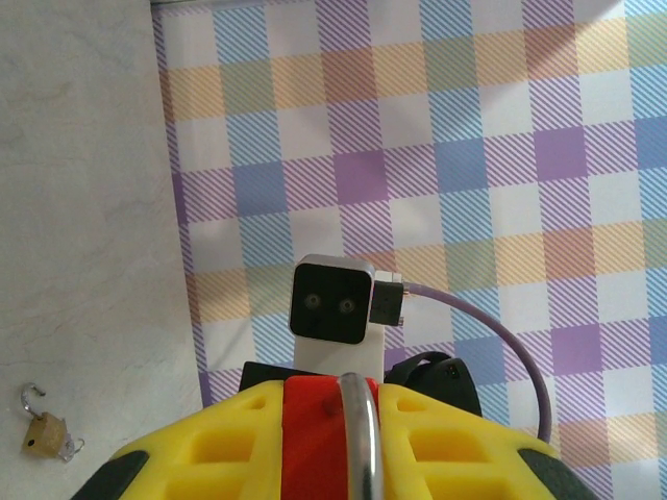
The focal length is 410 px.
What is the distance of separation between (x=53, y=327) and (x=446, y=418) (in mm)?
336

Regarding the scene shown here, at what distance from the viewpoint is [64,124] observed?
35.7 cm

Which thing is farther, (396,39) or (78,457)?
(396,39)

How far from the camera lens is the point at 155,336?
0.496 meters

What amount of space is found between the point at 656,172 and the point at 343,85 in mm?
568

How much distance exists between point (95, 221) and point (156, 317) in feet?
0.529

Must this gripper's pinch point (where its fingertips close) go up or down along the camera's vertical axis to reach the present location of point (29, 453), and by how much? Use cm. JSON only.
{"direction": "down", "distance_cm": 10.2}

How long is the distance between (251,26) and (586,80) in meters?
0.584

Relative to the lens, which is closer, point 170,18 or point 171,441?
point 171,441

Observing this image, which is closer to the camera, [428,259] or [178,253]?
[178,253]

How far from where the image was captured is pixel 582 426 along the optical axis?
0.745m

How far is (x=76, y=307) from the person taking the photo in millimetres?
346

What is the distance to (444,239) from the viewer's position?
2.355ft

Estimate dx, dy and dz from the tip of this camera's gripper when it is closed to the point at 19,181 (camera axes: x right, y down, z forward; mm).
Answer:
(-226, -86, 203)

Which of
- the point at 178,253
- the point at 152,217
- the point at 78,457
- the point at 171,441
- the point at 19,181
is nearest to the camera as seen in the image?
the point at 171,441

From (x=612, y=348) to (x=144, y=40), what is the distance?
0.917 m

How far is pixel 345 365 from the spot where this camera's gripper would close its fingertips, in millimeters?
132

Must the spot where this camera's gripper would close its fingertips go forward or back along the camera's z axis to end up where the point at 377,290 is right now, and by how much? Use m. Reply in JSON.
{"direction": "forward", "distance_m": 0.126}

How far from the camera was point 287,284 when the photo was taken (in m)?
0.719

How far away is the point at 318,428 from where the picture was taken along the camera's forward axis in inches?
3.01

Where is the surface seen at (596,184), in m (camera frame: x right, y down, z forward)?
(0.473, -0.117, 0.713)

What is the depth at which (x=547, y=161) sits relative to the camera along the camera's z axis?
2.330ft

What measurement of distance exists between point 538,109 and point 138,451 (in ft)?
2.635

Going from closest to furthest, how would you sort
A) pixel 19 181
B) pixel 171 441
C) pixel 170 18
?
1. pixel 171 441
2. pixel 19 181
3. pixel 170 18

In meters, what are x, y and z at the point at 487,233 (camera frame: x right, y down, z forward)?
(0.280, -0.031, 0.718)

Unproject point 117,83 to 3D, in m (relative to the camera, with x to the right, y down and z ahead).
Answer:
(-0.243, -0.194, 0.468)

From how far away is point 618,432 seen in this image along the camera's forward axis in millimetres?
747
